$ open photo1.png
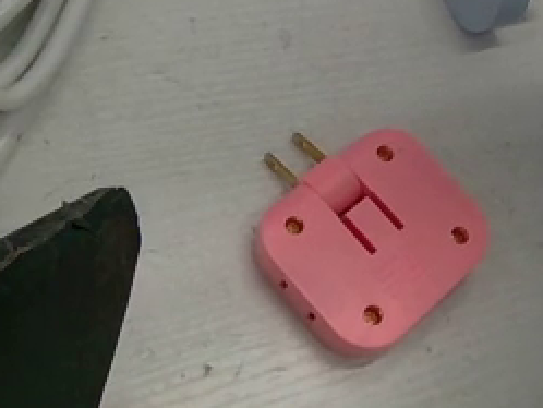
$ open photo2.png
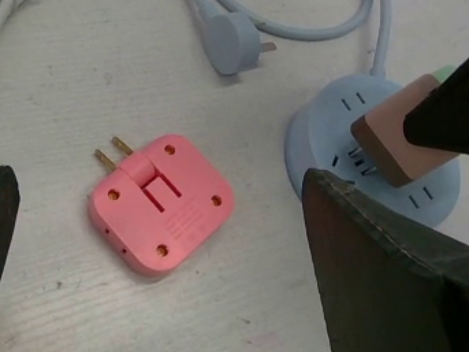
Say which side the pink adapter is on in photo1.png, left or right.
right
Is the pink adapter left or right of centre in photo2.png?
left
